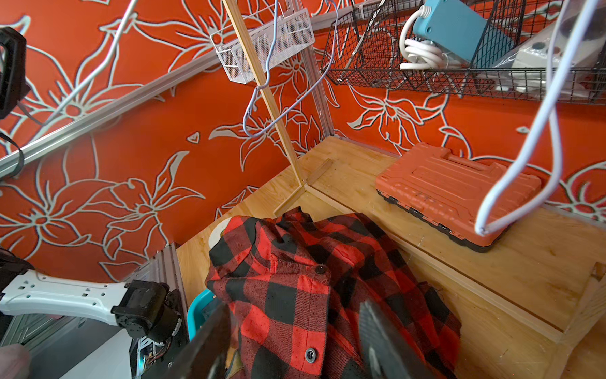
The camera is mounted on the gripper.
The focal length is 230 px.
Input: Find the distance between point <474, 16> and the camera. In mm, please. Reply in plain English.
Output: Seen from the camera, point <474, 16> lies at a depth of 326 millimetres.
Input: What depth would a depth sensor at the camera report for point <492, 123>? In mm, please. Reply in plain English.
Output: The distance from the camera to point <492, 123> is 496 millimetres.
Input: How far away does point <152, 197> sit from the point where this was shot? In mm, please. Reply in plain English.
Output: The range from the camera to point <152, 197> is 718 millimetres.
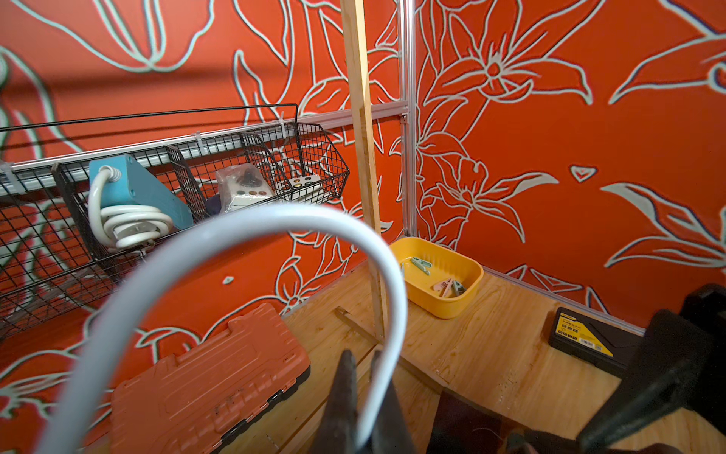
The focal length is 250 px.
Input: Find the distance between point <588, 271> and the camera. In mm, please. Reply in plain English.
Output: Seen from the camera, point <588, 271> lies at a depth of 587 millimetres.
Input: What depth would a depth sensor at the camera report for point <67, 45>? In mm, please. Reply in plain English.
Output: The distance from the camera to point <67, 45> is 309 millimetres.
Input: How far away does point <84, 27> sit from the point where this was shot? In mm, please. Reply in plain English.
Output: The range from the camera to point <84, 27> is 315 millimetres.
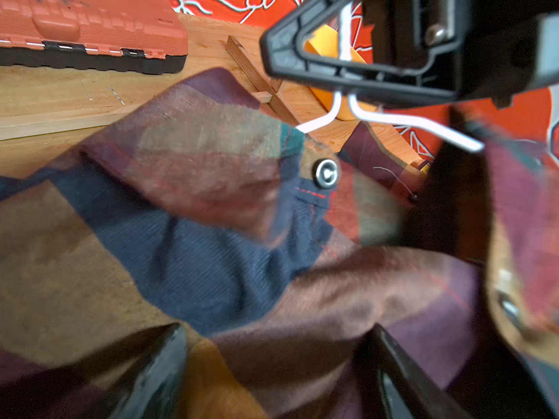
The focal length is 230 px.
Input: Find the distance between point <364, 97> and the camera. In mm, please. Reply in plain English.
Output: Seen from the camera, point <364, 97> lies at a depth of 109 millimetres.
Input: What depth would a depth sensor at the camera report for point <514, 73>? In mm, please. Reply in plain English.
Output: The distance from the camera to point <514, 73> is 82 millimetres.
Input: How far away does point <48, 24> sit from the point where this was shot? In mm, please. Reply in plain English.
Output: The range from the camera to point <48, 24> is 220 millimetres.
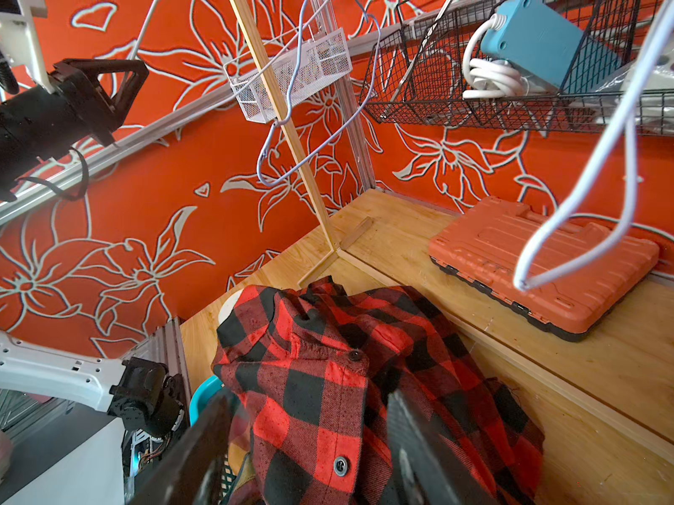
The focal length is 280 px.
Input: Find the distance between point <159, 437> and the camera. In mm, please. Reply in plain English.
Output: Seen from the camera, point <159, 437> lies at a depth of 500 millimetres.
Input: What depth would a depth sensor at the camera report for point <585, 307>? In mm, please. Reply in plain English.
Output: The distance from the camera to point <585, 307> is 414 millimetres.
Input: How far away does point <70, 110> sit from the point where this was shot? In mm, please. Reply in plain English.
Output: The range from the camera to point <70, 110> is 267 millimetres.
